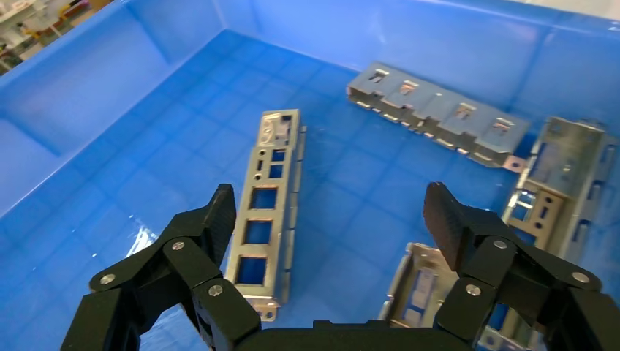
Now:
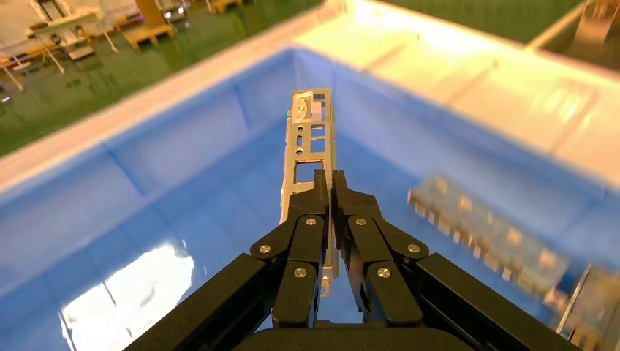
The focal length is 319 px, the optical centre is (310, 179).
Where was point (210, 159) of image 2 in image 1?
[131, 104]
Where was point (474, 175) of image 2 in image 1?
[414, 52]
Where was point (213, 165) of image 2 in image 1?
[137, 111]
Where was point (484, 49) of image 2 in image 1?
out of view
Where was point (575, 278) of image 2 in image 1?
[535, 140]
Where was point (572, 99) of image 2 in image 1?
out of view
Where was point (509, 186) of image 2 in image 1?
[451, 52]
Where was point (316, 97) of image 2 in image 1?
moved
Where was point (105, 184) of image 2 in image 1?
[3, 147]
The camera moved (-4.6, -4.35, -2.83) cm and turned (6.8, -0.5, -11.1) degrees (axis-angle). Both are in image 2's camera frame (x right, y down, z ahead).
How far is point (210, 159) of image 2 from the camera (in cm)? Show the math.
Same point in image 1: (131, 104)
Lens distortion: small
Without the rotation = (131, 104) rotated by (-6.8, 0.5, 11.1) degrees = (153, 112)
Shift in x = 153 - 210 = -57 px
Pixels from centre = 153 - 310 = -157 px
Depth = (focal length * move right - pixels from centre * move ahead) / shift = (319 * (-4.6) - (-157) * (-2.83)) / (-57) = (-1467.4 - 444.31) / (-57) = -1911.71 / (-57) = 33.5 cm
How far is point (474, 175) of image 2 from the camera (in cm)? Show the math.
Same point in image 1: (414, 52)
Lens distortion: small
Without the rotation = (414, 52) rotated by (-6.8, 0.5, 11.1) degrees = (432, 115)
Shift in y = 115 - 175 = -60 px
Pixels from centre = 115 - 179 = -64 px
Depth = (focal length * move down - pixels from centre * move ahead) / shift = (319 * (-4.35) - (-64) * (-2.83)) / (-60) = (-1387.65 - 181.12) / (-60) = -1568.77 / (-60) = 26.1 cm
